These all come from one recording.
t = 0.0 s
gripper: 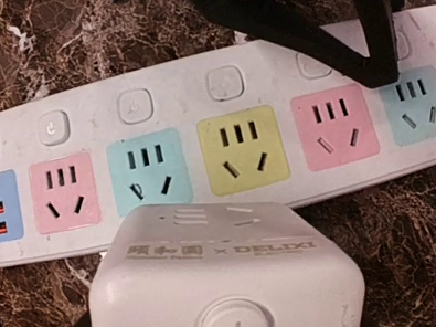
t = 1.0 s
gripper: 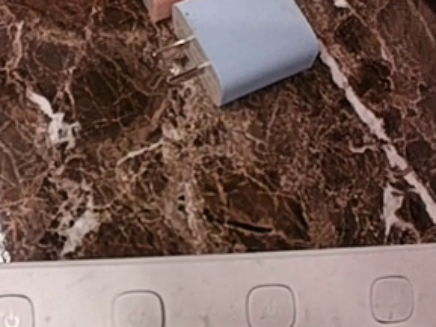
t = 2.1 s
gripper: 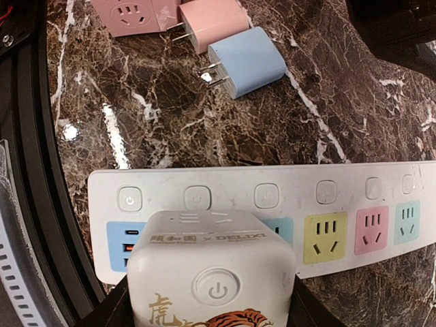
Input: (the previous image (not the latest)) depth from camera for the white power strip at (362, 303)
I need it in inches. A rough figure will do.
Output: approximately 6 inches
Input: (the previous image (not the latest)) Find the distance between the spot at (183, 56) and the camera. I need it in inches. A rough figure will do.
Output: approximately 8 inches
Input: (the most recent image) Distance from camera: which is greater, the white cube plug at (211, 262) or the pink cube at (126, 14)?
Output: the pink cube
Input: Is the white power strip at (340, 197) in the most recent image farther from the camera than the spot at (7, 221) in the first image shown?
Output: no
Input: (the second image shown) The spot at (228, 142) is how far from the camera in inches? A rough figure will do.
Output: approximately 8 inches
